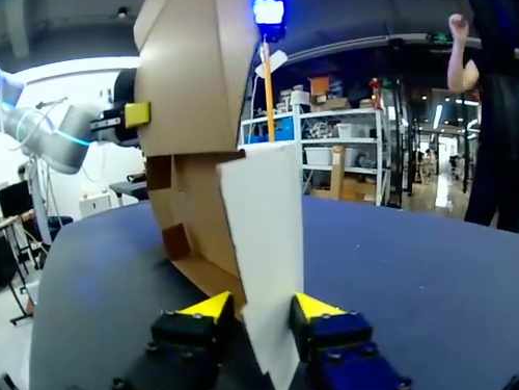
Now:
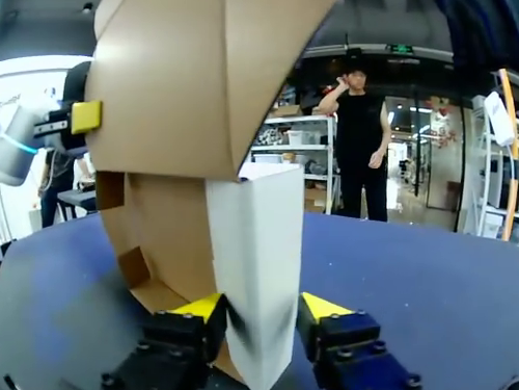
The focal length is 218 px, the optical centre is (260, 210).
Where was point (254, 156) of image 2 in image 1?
[305, 149]
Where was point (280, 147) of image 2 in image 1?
[330, 140]
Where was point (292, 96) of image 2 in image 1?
[339, 89]
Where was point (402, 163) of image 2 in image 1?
[452, 159]
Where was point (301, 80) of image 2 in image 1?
[347, 73]
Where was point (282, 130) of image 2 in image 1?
[332, 123]
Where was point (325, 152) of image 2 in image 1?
[374, 145]
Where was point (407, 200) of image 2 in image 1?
[457, 197]
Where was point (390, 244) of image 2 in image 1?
[419, 236]
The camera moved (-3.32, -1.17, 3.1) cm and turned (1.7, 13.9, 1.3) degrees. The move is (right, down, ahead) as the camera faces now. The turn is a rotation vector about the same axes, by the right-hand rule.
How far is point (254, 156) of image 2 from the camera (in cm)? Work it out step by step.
Same point in image 1: (305, 149)
Lens distortion: small
Without the rotation = (305, 149) rotated by (-1.7, -13.9, -1.3) degrees = (250, 157)
Parallax in x = 250 - 254 = -4 px, too small to triangulate
Depth: about 292.7 cm
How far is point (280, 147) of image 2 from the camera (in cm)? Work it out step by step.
Same point in image 1: (330, 140)
Lens distortion: too large to triangulate
Depth: about 259.9 cm
